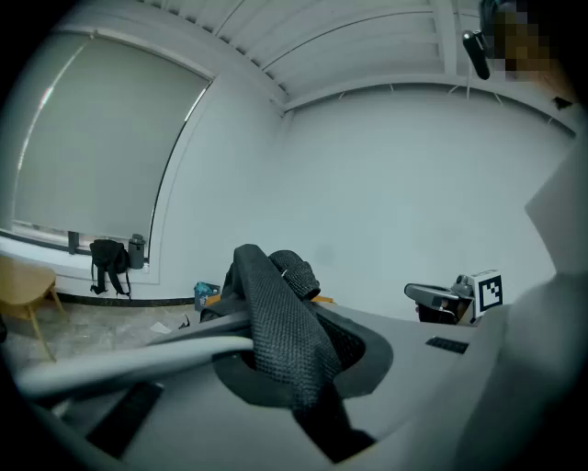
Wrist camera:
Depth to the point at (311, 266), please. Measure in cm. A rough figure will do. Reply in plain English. 112 centimeters or so.
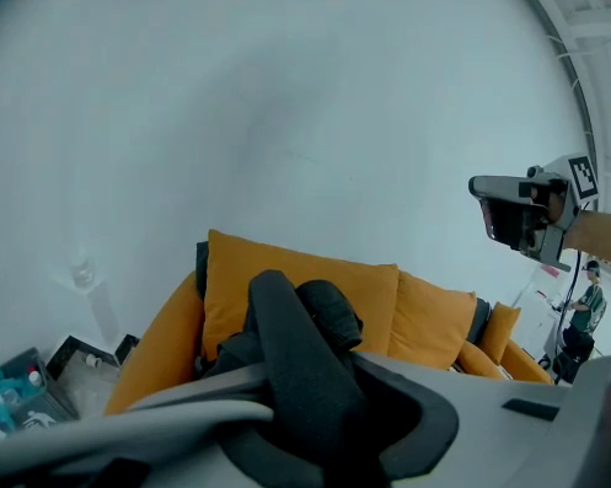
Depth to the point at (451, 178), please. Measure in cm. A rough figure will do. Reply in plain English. 56 centimeters or so.
